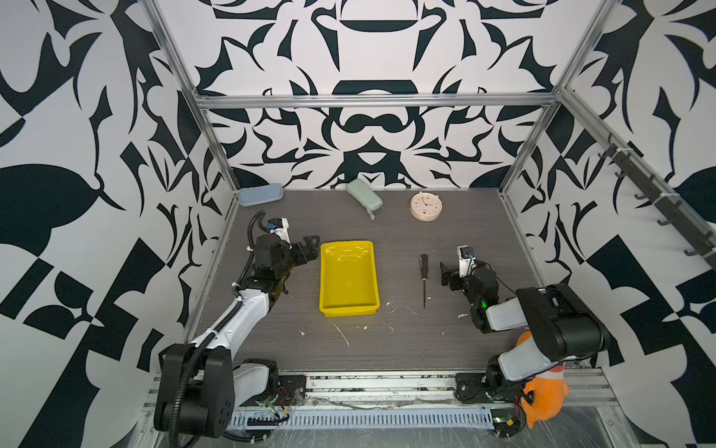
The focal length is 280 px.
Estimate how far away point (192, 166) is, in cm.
97.2
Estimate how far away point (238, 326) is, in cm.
50.5
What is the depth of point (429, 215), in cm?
111.9
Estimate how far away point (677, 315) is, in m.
0.60
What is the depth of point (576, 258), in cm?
87.2
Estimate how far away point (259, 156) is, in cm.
114.9
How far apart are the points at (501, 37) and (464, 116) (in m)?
0.26
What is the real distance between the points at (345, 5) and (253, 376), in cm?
94.1
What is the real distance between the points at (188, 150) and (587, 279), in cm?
127.1
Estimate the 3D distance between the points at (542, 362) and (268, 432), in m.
0.64
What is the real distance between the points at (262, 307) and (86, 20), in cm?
71.1
